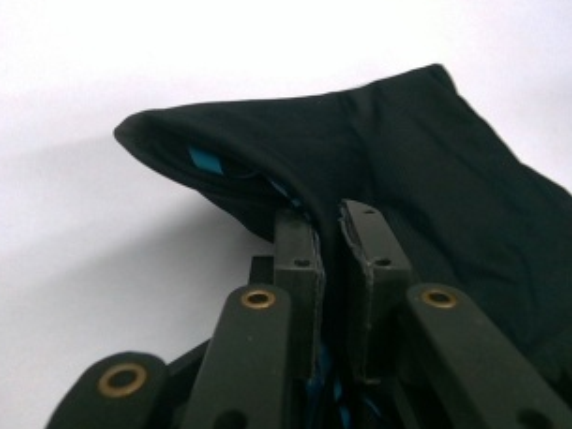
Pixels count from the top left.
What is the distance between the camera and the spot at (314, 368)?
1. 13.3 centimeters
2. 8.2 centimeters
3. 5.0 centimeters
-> 2
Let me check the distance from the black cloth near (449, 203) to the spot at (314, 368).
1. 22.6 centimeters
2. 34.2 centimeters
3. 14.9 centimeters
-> 3
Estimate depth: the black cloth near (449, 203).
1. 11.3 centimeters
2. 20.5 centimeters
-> 2
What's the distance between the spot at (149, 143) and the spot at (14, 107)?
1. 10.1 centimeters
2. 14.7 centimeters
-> 1
